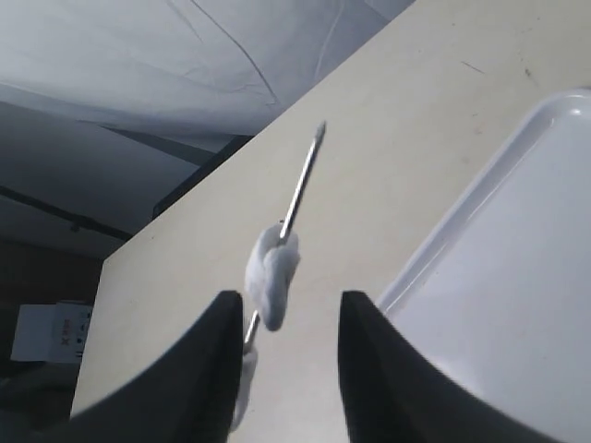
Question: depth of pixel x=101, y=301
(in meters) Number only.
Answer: 1.030

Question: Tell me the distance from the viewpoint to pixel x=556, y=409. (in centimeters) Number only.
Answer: 27.9

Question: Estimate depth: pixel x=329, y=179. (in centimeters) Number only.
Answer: 53.6

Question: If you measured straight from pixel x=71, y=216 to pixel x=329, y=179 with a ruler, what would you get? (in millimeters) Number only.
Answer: 813

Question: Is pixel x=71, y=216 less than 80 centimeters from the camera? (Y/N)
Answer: N

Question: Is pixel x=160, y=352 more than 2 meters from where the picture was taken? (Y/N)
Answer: N

